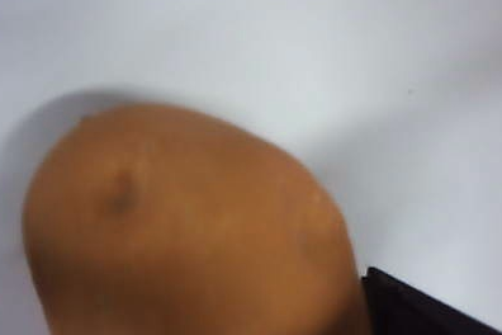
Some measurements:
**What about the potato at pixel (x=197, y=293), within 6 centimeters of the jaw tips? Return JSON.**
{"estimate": true}

